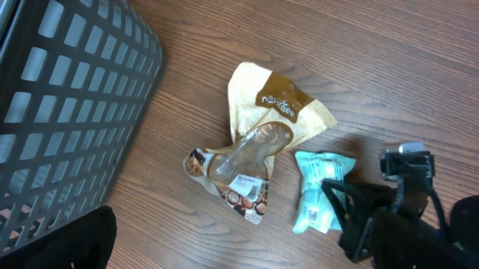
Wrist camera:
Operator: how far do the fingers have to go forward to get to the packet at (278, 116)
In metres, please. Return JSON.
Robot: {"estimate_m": 0.233}
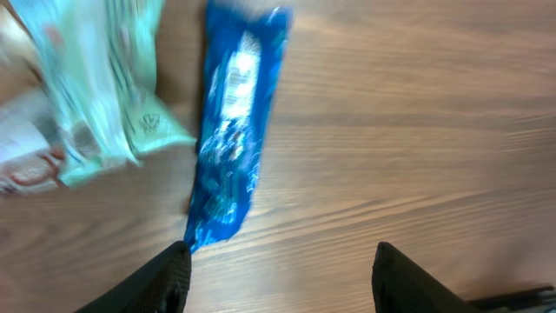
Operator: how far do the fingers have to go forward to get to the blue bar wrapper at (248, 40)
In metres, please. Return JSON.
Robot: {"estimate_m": 0.104}
